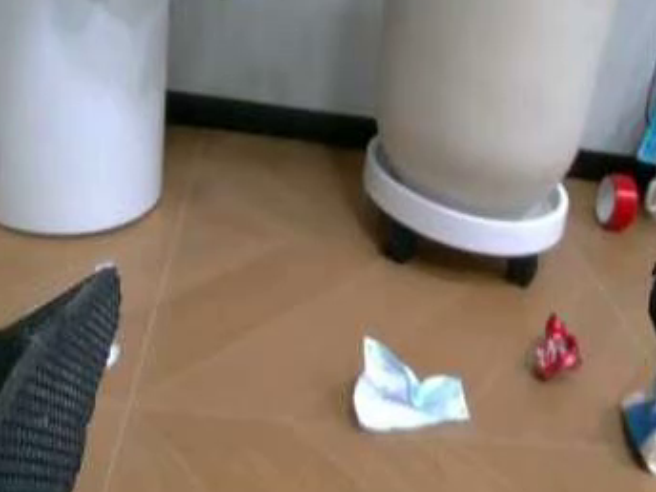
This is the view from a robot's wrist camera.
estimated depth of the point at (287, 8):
144 centimeters
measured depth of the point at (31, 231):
101 centimeters
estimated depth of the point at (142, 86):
104 centimeters
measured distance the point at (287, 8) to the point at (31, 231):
71 centimeters
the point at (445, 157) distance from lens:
103 centimeters
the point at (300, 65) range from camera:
148 centimeters
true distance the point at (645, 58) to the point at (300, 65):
85 centimeters
